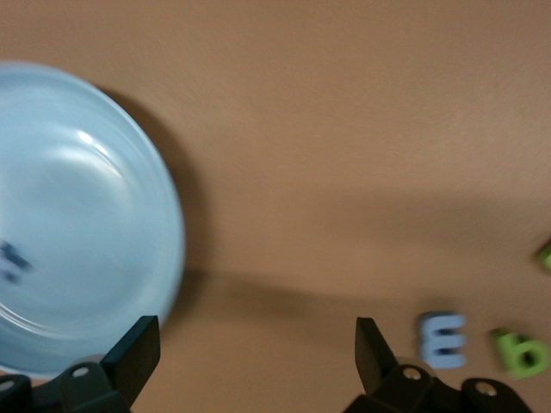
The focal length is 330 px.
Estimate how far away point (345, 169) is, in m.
0.212
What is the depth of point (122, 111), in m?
0.187
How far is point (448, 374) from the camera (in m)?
0.226
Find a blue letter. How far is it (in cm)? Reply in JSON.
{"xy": [443, 338], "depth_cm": 21.5}
